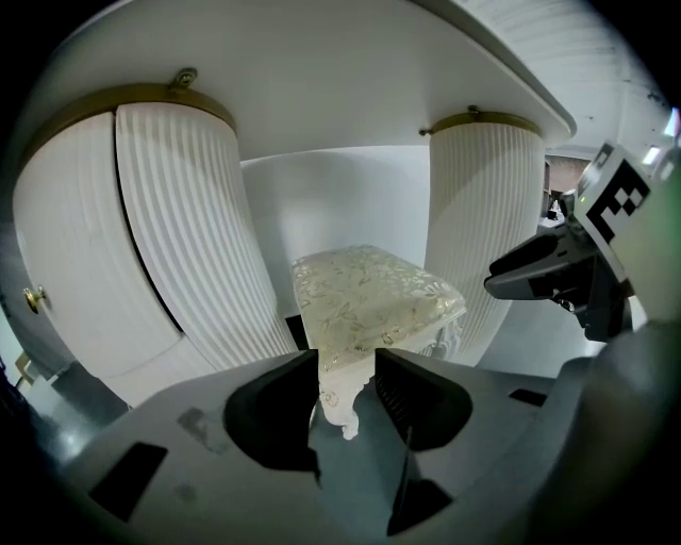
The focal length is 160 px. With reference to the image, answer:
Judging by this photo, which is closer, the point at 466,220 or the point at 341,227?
the point at 466,220

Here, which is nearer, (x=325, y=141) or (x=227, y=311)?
(x=227, y=311)

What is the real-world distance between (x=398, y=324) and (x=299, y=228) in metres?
0.50

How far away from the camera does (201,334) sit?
139 mm

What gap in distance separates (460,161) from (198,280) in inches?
17.37

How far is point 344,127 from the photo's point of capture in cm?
28.9

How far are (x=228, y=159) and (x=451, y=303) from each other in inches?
14.86

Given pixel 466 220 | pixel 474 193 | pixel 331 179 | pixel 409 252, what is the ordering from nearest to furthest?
pixel 474 193
pixel 466 220
pixel 331 179
pixel 409 252

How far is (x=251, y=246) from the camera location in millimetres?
248

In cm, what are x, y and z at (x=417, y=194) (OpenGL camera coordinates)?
(32.2, 33.7, -62.3)

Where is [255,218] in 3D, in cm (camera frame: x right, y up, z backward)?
(-30.7, 18.6, -51.0)

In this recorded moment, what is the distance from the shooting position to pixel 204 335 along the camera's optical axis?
14.3 cm

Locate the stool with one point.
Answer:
(366, 294)

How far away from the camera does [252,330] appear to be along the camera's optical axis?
23.0cm

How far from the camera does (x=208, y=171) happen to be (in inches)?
5.15

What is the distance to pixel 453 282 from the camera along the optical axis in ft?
1.08

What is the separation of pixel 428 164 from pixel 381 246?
422mm

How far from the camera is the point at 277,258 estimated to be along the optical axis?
589mm
